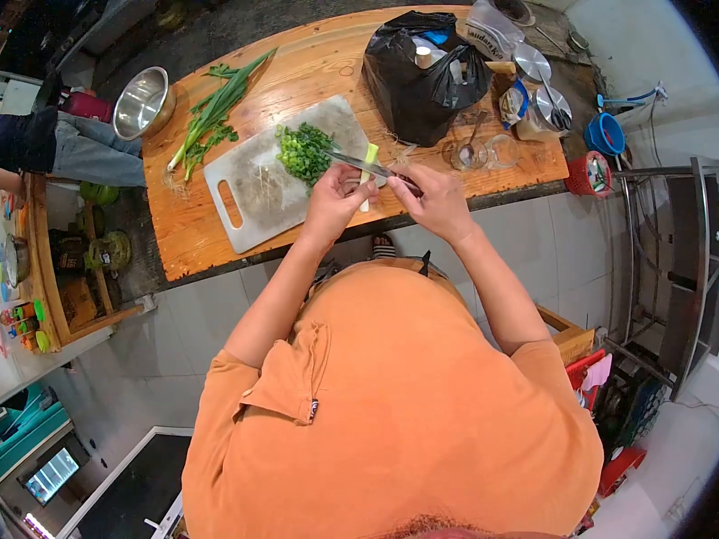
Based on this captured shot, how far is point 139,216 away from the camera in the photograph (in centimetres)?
137.8

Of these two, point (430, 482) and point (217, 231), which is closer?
point (430, 482)

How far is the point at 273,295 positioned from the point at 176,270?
19.14 inches

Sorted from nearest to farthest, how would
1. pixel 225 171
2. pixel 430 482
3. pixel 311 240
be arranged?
pixel 430 482 < pixel 311 240 < pixel 225 171

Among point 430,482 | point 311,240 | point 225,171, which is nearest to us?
point 430,482

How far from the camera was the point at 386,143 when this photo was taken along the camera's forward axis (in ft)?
1.929

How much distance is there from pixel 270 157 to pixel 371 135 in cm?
24.1

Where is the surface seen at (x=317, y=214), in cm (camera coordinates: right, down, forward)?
(-5.6, -7.4, 36.6)

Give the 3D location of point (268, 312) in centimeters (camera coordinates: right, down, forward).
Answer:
(-12.2, 5.8, 35.6)

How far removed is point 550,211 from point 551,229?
102 millimetres

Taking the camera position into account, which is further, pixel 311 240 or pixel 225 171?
pixel 225 171

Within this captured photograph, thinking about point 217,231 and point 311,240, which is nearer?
point 311,240

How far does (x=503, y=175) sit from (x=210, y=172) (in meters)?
0.732

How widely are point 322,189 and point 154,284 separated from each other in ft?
5.716

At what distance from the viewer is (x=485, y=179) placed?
59.8cm

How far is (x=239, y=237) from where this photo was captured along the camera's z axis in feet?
2.028

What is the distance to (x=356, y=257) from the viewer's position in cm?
126.9

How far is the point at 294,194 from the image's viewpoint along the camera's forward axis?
1.973 feet

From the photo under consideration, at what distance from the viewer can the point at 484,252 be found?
37.6cm

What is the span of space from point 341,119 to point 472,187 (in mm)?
346

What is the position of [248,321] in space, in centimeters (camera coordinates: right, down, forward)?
(-15.5, 7.3, 36.0)

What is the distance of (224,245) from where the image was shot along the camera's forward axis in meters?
0.623

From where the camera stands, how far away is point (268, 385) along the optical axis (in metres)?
0.224
